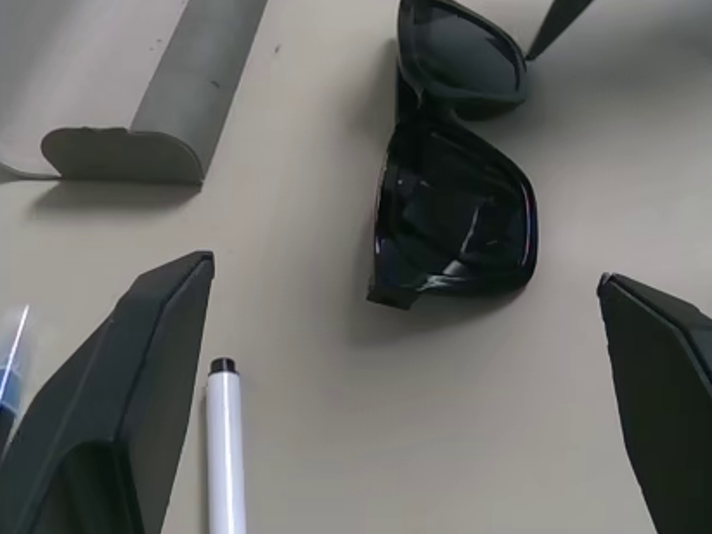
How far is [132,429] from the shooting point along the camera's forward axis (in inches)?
3.18

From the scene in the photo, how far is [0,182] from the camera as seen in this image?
25.8cm

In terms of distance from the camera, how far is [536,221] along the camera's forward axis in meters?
0.22

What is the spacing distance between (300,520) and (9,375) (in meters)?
0.10

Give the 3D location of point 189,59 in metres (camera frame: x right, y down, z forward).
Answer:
(-0.063, -0.078, 0.253)

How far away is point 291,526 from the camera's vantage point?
17.7 centimetres

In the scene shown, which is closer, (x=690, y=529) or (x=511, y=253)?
(x=690, y=529)

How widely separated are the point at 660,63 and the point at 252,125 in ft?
0.54

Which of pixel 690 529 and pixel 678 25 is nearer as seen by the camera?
pixel 690 529

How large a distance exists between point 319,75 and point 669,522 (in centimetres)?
22.5

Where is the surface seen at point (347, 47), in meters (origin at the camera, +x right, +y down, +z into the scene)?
(-0.004, -0.094, 0.290)

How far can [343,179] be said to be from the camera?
246 mm

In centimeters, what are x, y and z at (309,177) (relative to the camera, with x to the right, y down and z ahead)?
(-1.7, -3.3, 24.7)

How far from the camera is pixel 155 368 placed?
93 millimetres

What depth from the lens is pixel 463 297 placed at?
21.2 cm

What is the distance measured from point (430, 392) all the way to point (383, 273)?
0.04 m

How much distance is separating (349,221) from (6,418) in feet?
0.40

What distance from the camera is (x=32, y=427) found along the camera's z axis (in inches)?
3.09

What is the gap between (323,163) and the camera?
0.823 ft

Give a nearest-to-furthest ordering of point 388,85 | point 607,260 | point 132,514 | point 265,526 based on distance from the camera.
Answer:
point 132,514 → point 265,526 → point 607,260 → point 388,85

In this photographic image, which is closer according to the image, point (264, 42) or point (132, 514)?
point (132, 514)

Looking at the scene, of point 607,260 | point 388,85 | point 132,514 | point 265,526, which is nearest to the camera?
point 132,514

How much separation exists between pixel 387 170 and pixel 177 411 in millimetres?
136
